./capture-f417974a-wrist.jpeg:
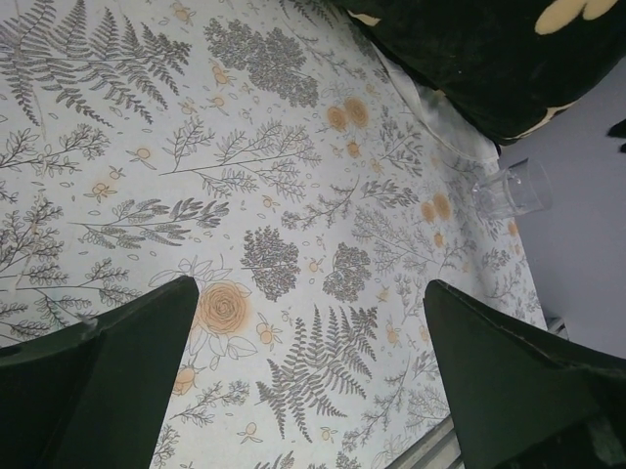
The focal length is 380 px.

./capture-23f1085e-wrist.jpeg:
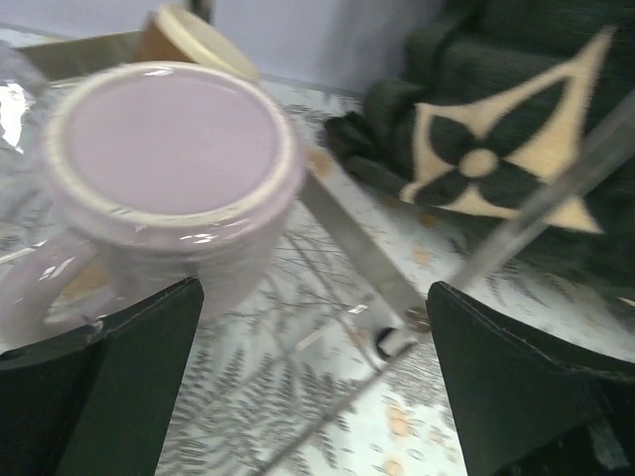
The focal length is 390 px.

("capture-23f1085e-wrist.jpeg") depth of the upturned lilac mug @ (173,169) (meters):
0.139
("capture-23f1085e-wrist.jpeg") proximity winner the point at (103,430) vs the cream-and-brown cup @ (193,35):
point at (103,430)
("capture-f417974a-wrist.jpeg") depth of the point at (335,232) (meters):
0.381
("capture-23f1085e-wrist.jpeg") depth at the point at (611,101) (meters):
0.190
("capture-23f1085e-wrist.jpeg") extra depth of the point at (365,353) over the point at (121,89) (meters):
0.107
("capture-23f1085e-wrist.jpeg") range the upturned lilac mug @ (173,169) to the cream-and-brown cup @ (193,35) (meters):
0.093
